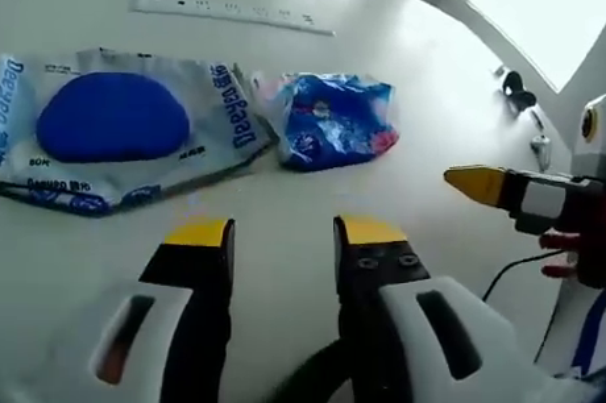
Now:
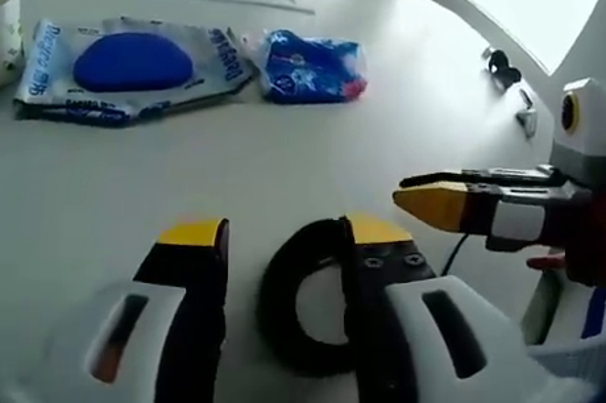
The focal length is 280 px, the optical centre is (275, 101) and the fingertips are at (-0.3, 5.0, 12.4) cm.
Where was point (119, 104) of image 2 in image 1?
[95, 184]
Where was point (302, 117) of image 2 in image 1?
[327, 190]
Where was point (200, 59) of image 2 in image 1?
[200, 113]
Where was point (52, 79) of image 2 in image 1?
[11, 142]
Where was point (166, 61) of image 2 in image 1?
[156, 115]
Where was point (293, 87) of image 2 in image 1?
[316, 150]
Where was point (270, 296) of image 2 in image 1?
out of view
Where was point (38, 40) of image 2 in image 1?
out of view
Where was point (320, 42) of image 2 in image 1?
[346, 83]
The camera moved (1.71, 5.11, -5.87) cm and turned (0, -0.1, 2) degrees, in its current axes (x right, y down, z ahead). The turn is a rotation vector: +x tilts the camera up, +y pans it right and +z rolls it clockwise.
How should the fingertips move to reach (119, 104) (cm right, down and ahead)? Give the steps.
Same point in image 1: (95, 184)
Lens distortion: too large to triangulate
Estimated depth: about 19.5 cm
Right of the camera: about -12.3 cm
Down from the camera: about 0.2 cm
From the fingertips = (right, down, depth) - fingertips = (-12.3, 0.2, 19.5) - (-0.3, 5.0, 12.4) = (-12.0, -4.8, 7.1) cm
Between the fingers? no
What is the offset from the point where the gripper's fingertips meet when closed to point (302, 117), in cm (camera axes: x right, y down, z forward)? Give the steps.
Same point in image 1: (327, 190)
Lens distortion: small
Corrected for the turn = (327, 190) rotated by (0, 0.1, -2) degrees = (331, 188)
Shift in y = 188 - 117 = 71 px
Pixels from centre = 188 - 101 = 87 px
Depth = (focal length * move down - pixels from centre * move ahead) / shift = (280 * 5.11 - 87 * (-5.87)) / 71 = (1430.8 - (-510.69)) / 71 = 1941.49 / 71 = 27.3 cm
Right of the camera = (x - centre x) * depth / focal length = (302 - 275) * 27.3 / 280 = 2.6 cm
Down from the camera = (y - centre y) * depth / focal length = (117 - 101) * 27.3 / 280 = 1.6 cm
From the fingertips = (right, down, depth) - fingertips = (2.6, 1.6, 27.3) - (-0.3, 5.0, 12.4) = (2.9, -3.4, 14.9) cm
Between the fingers? no
